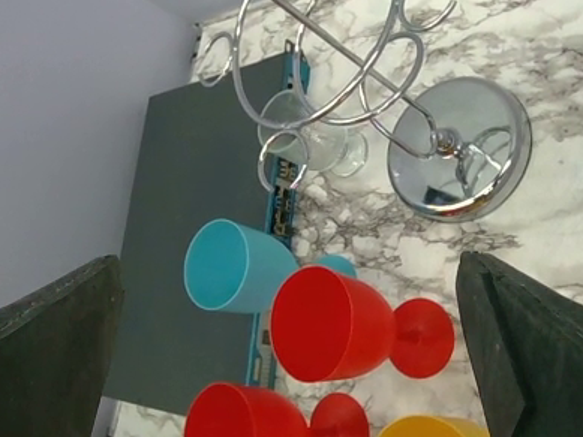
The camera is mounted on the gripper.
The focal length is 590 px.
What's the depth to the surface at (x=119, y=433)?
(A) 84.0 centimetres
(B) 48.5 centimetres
(A) 84.0 centimetres
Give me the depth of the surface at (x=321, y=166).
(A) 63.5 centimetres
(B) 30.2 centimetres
(A) 63.5 centimetres
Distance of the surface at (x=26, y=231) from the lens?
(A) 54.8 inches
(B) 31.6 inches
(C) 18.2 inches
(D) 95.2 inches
(B) 31.6 inches
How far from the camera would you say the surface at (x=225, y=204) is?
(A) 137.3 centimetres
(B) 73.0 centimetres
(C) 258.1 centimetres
(B) 73.0 centimetres
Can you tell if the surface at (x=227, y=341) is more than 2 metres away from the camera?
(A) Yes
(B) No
(B) No
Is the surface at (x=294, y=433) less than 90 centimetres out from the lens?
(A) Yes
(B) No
(A) Yes
